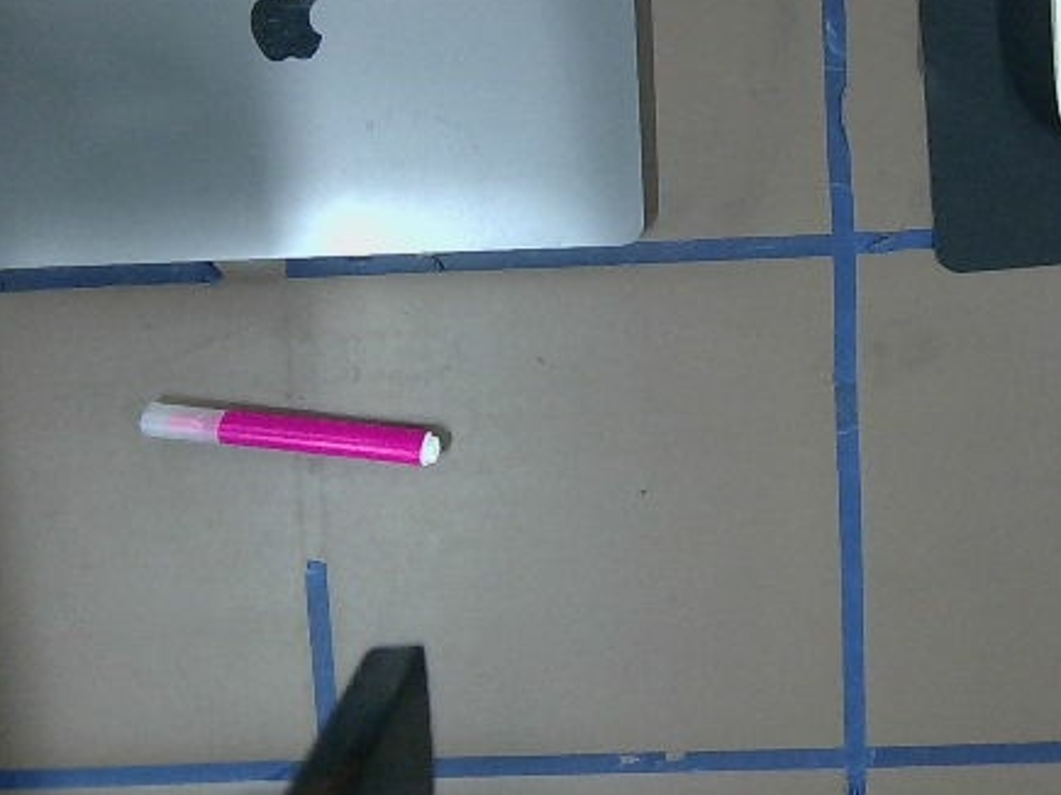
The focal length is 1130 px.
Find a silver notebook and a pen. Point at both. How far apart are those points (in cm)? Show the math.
Silver notebook: at (301, 6), depth ~ 48.2 cm
Pen: at (198, 425), depth ~ 50.0 cm
Difference in the image plane ~ 18.8 cm
Depth difference = 50.0 - 48.2 = 1.8 cm
Total distance = sqrt(difference in the image plane**2 + depth difference**2) = sqrt(18.8**2 + 1.8**2) = 18.9 cm
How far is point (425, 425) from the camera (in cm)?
50.5
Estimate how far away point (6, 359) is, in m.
0.507
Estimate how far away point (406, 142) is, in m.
0.487
